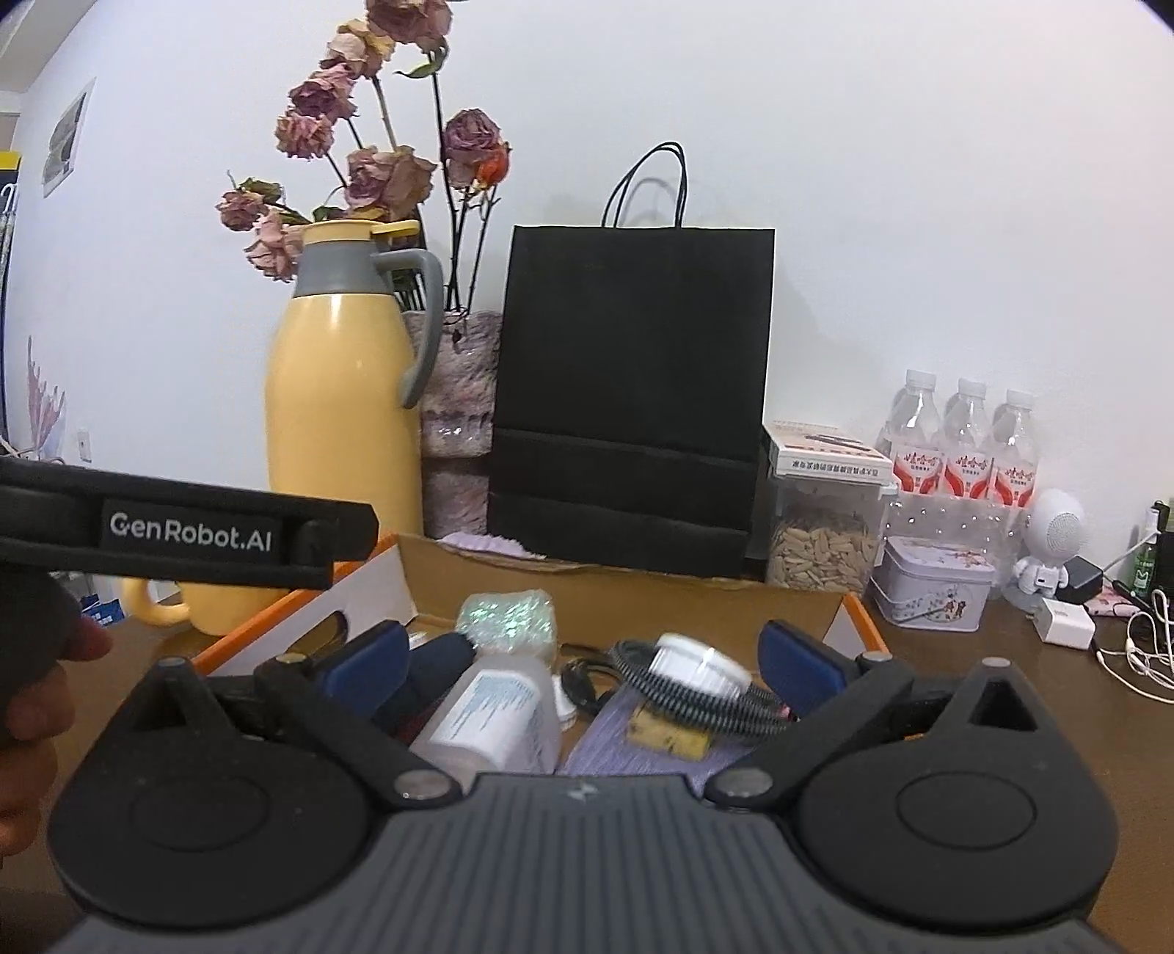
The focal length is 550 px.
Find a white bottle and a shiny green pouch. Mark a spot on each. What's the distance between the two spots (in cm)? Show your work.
White bottle: at (492, 716), depth ~ 20.7 cm
Shiny green pouch: at (511, 621), depth ~ 31.4 cm
Difference across the image ~ 1.6 cm
Depth difference = 31.4 - 20.7 = 10.7 cm
Total distance = sqrt(difference across the image**2 + depth difference**2) = sqrt(1.6**2 + 10.7**2) = 10.8 cm
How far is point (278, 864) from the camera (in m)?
0.038
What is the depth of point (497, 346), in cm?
52.6
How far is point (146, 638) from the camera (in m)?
0.315
